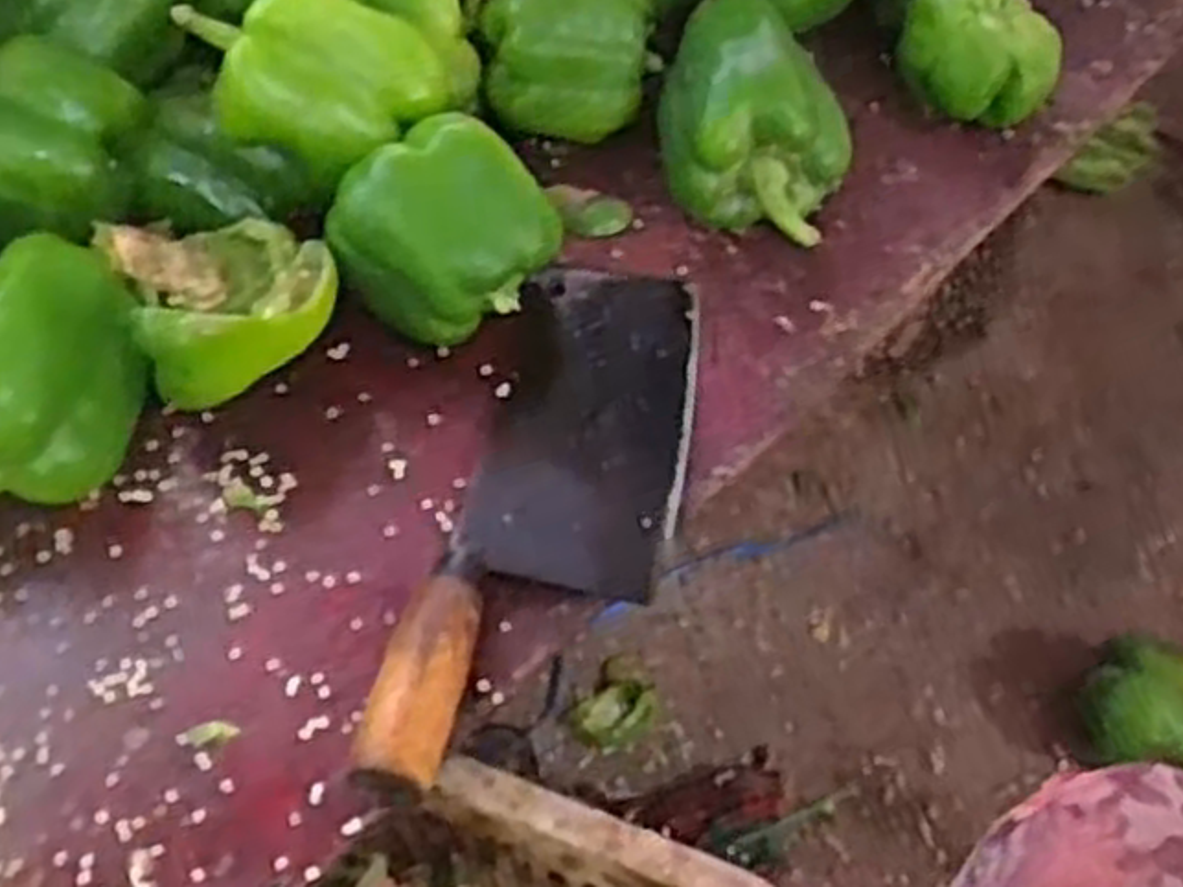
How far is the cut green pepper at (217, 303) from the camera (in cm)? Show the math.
Endpoints: (94, 248), (329, 248)
Real size ≈ 10.5 cm
Apparent size = 329 − 94 = 235 px
Focal length ≈ 1370 px
Distance = focal length × real size / apparent size = 1370 × 10.5 / 235 = 61.2 cm
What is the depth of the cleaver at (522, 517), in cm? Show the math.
Endpoints: (625, 274), (425, 788)
Real size ≈ 23.3 cm
Apparent size = √((625 − 425)² + (788 − 274)²) = 552 px
Distance = focal length × real size / apparent size = 1370 × 23.3 / 552 = 57.8 cm
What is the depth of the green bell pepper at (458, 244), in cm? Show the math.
Endpoints: (346, 288), (529, 170)
Real size ≈ 9.9 cm
Apparent size = √((529 − 346)² + (288 − 170)²) = 218 px
Distance = focal length × real size / apparent size = 1370 × 9.9 / 218 = 62.2 cm
